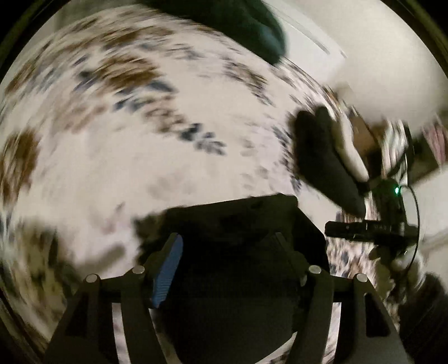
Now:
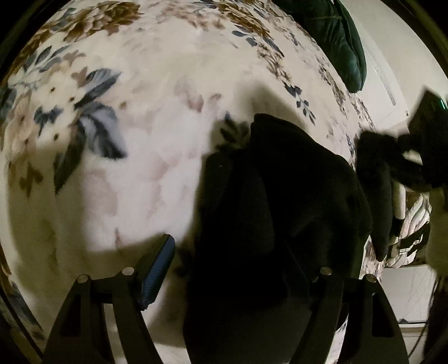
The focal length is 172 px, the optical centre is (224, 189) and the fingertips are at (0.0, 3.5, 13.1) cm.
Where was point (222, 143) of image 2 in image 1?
[141, 243]
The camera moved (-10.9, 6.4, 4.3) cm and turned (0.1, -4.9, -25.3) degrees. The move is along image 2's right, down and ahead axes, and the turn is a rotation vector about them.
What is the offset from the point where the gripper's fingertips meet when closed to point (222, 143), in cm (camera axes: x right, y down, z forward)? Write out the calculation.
Match in image 1: (141, 243)
Lens distortion: too large to triangulate
Depth by eye ~ 15.5 cm
Right of the camera = (x - centre x) * depth / focal length = (222 - 224) * 15.5 / 172 = -0.2 cm
Down from the camera = (y - centre y) * depth / focal length = (143 - 189) * 15.5 / 172 = -4.1 cm
From the fingertips = (right, down, depth) - fingertips = (-0.2, -4.1, 15.5) - (0.0, 3.5, 13.1) = (-0.2, -7.6, 2.4) cm
Would closing now pinch that exact spot? no
